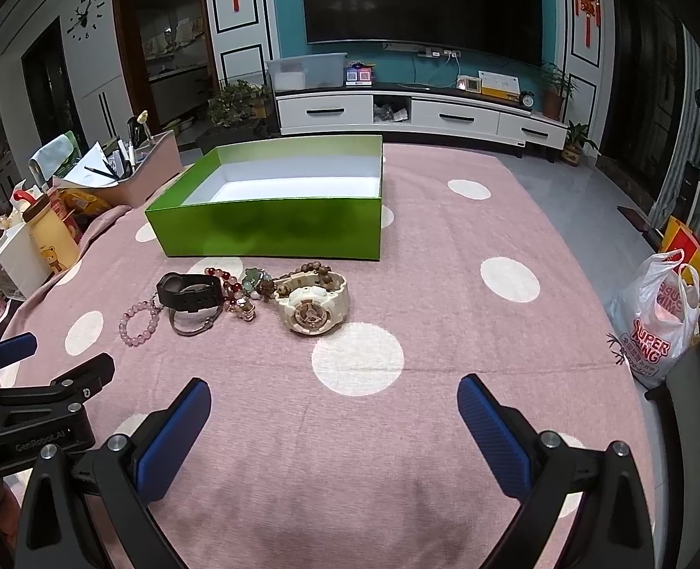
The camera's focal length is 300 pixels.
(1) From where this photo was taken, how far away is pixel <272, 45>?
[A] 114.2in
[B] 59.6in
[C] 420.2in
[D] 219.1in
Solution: B
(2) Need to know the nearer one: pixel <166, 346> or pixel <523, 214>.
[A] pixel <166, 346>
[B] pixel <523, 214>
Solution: A
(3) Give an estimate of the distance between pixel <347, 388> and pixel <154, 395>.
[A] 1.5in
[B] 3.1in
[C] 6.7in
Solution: C
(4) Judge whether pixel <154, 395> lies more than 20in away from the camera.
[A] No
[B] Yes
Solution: A
